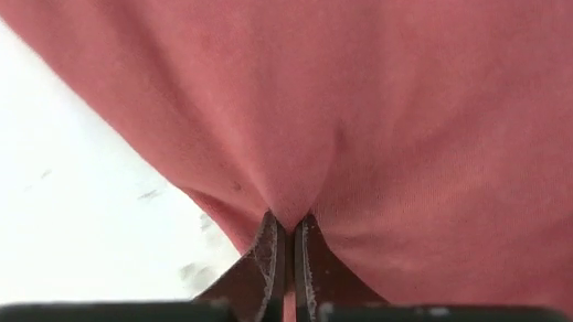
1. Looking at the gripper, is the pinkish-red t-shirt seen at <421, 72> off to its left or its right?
right
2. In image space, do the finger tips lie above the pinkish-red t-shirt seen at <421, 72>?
no
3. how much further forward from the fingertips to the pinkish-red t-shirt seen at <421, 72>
roughly 0.03 m
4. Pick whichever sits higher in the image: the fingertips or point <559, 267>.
the fingertips
